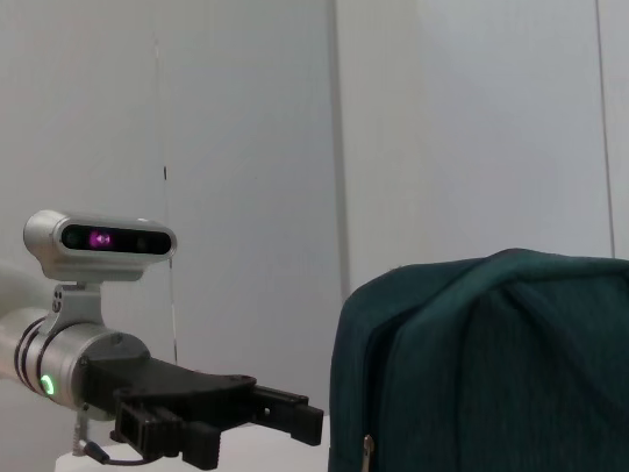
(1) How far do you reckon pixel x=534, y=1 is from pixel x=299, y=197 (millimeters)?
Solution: About 712 mm, straight-line.
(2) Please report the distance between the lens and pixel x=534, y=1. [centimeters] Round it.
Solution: It's about 83 cm away.
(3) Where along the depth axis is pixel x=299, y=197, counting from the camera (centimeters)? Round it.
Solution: Roughly 145 cm from the viewpoint.
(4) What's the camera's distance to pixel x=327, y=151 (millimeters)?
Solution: The camera is 1454 mm from pixel x=327, y=151.
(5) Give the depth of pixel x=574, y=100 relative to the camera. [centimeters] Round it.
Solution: Roughly 78 cm from the viewpoint.
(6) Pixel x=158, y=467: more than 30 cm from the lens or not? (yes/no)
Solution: yes
